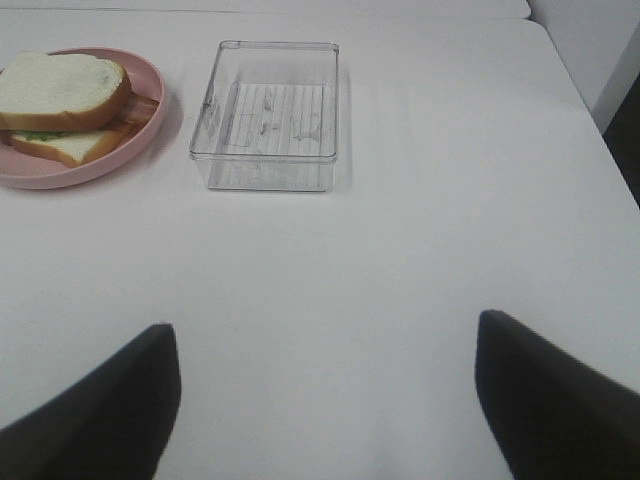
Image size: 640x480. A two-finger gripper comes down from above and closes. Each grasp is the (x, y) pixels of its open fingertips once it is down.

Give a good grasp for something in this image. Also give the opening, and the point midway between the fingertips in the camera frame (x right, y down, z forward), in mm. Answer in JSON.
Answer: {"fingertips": [[192, 113], [233, 116]], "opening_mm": 43, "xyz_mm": [-110, -109, 517]}

